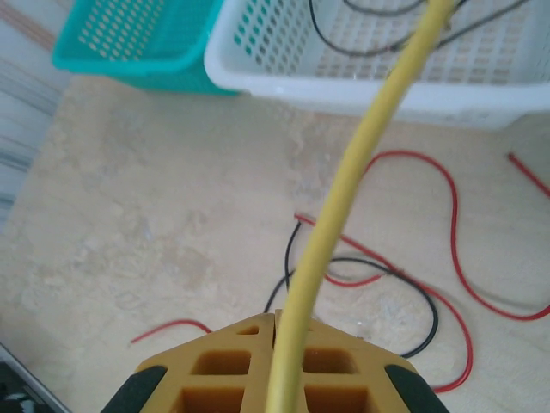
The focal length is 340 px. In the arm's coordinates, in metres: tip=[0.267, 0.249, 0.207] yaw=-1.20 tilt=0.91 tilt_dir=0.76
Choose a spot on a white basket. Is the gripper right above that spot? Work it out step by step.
White basket: pixel (485, 79)
Where the gripper would land: (388, 328)
Gap right in the picture ≈ 0.098 m
Gap up in the picture ≈ 0.187 m
Picture right, in the arm's axes = (cos(yaw), sin(yaw)) = (cos(-1.20), sin(-1.20)) = (0.362, -0.932)
Picture up, in the arm's axes = (-sin(yaw), cos(yaw)) = (0.932, 0.362)
Move = gap right × picture right + gap up × picture up = 0.098 × (0.362, -0.932) + 0.187 × (0.932, 0.362) = (0.210, -0.024) m
Target = tip + move = (0.267, 0.249) + (0.210, -0.024) = (0.477, 0.225) m
Length of the move = √(0.210² + (-0.024)²) = 0.211 m
Lined up (within 0.02 m)? 0.211 ≥ 0.02, so no
